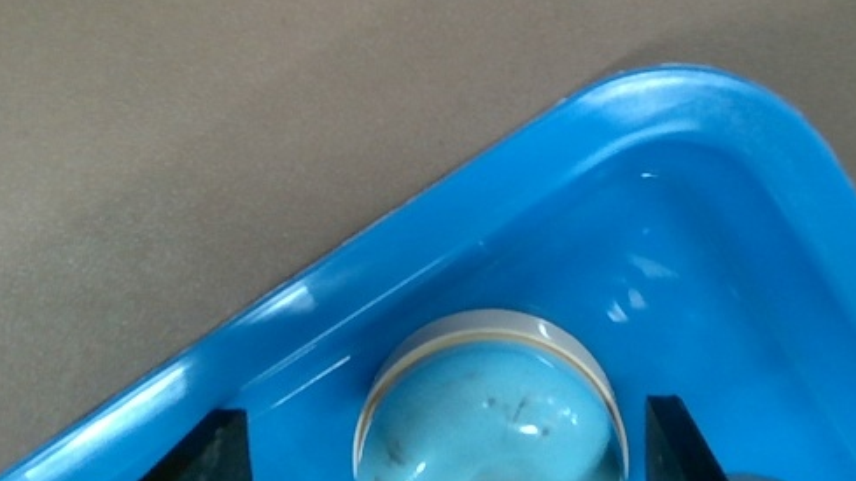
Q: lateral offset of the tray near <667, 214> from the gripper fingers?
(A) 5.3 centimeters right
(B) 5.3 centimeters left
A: A
